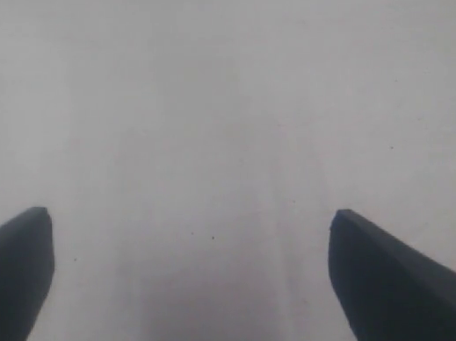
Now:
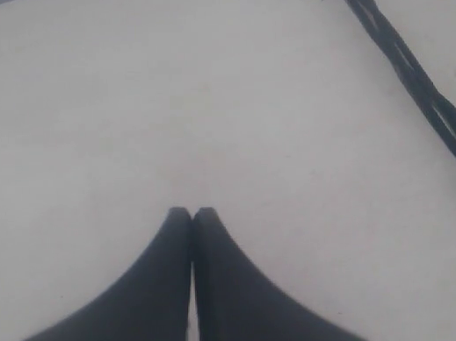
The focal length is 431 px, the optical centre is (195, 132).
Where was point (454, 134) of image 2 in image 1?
out of view
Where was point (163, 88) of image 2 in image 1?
[235, 5]
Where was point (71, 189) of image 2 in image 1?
[95, 118]
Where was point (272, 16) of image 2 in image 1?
out of view
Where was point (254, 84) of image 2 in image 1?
[359, 29]
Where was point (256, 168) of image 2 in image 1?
[342, 150]
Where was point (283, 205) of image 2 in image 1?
[368, 208]
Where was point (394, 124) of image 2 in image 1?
out of view
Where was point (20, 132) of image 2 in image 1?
[33, 19]
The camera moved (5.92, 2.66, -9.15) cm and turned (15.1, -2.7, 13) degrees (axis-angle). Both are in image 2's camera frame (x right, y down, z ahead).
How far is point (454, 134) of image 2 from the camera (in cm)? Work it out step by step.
Same point in image 1: out of view, so can't triangulate
Estimated depth ≈ 32.0 cm
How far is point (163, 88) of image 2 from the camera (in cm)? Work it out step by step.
Same point in image 1: (235, 5)
Lens distortion: small
Without the rotation = (235, 5) rotated by (-15.1, 2.7, -13) degrees = (237, 113)
Shift in x = 237 − 163 = 74 px
Pixels from centre = 237 − 195 = 42 px
Depth = (focal length × move right − pixels from centre × move ahead) ÷ shift = (431 × 5.92 − 42 × (-9.15)) ÷ 74 = (2551.52 − (-384.3)) ÷ 74 = 2935.82 ÷ 74 = 39.7 cm
